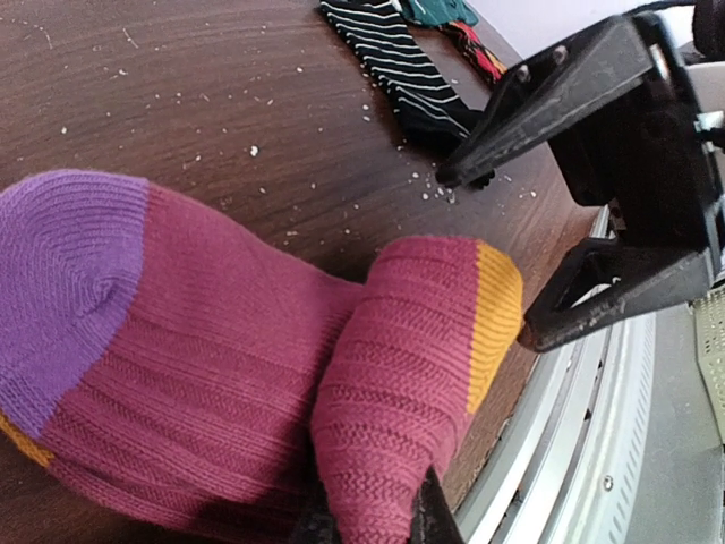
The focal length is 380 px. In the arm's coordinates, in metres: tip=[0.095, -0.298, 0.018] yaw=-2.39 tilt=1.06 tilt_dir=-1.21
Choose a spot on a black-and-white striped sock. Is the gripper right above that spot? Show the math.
Black-and-white striped sock: at (434, 118)
Spot straight below the gripper: (376, 478)
Gap right in the picture ≈ 0.047 m
Gap up in the picture ≈ 0.190 m
Picture right, in the arm's axes = (cos(yaw), sin(yaw)) = (cos(-2.39), sin(-2.39)) = (-0.731, -0.683)
Picture up, in the arm's axes = (-sin(yaw), cos(yaw)) = (0.683, -0.731)
Move = gap right · picture right + gap up · picture up = 0.047 · (-0.731, -0.683) + 0.190 · (0.683, -0.731) = (0.095, -0.171) m
New position = tip + move = (0.095, -0.298) + (0.095, -0.171) = (0.190, -0.469) m
Distance to move = √(0.095² + (-0.171)²) = 0.196 m
Lined up (within 0.02 m)? 0.196 ≥ 0.02, so no
